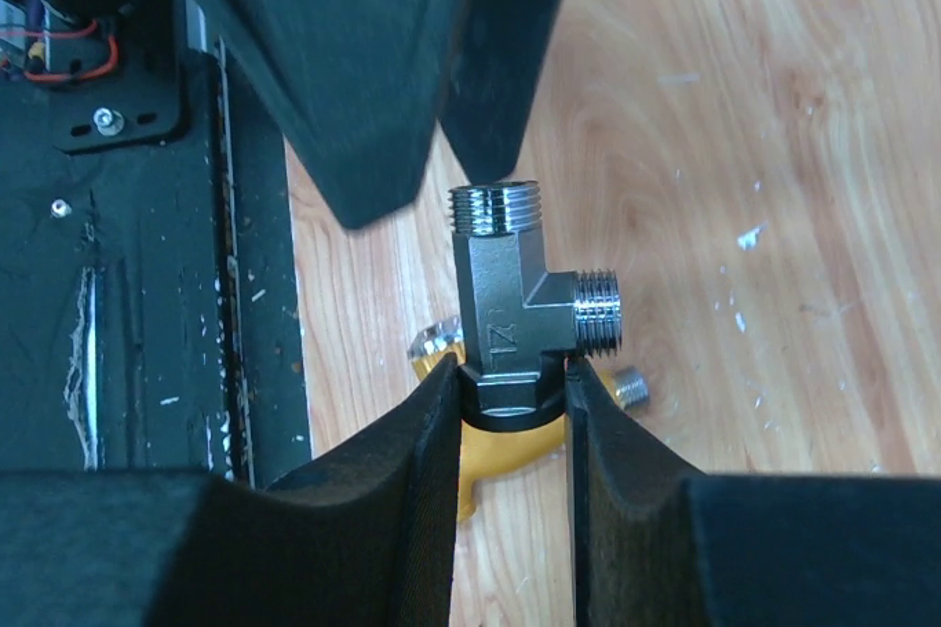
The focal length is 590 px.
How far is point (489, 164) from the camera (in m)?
0.18
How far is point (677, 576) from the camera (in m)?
0.04
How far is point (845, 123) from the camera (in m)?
0.30
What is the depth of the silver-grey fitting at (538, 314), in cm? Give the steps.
Real span ≈ 5.2 cm
Edges: (531, 182), (545, 423)
Apparent span = √((545 - 531)² + (423 - 182)²) = 241 px
Distance = focal length · real span / apparent span = 590 · 5.2 / 241 = 12.7 cm
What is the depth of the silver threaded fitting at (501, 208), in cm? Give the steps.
Real span ≈ 1.8 cm
Edges: (453, 213), (539, 205)
Apparent span = √((539 - 453)² + (213 - 205)²) = 86 px
Distance = focal length · real span / apparent span = 590 · 1.8 / 86 = 12.3 cm
